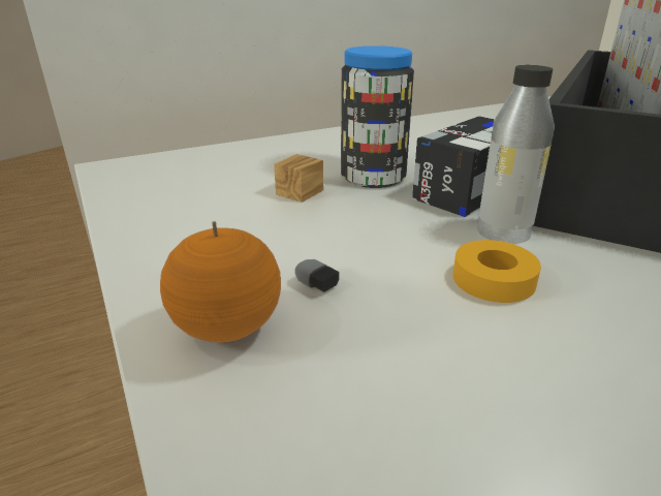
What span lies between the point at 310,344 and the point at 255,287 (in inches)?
2.38

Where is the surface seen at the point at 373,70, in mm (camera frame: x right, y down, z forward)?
(45, -185, 521)

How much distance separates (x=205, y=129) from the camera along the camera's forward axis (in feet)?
2.885

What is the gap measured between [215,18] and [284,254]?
0.539m

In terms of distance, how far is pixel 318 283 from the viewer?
389 millimetres

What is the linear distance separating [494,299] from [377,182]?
0.236 metres

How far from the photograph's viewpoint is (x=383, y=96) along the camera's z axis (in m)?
0.529

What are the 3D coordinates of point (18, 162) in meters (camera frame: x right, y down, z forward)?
(-1.534, -0.419, 2.501)

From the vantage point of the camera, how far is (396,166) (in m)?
0.574

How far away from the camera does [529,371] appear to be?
318 millimetres

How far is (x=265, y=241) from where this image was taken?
0.473 meters

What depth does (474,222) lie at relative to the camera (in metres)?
0.505

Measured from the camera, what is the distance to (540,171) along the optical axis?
0.435 meters

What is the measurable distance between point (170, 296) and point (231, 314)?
0.131ft

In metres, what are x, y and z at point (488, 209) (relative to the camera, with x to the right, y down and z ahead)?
(0.148, -0.036, 0.464)

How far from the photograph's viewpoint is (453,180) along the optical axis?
1.670 feet

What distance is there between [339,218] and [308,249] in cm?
7.1

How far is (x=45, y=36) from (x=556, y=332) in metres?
0.763
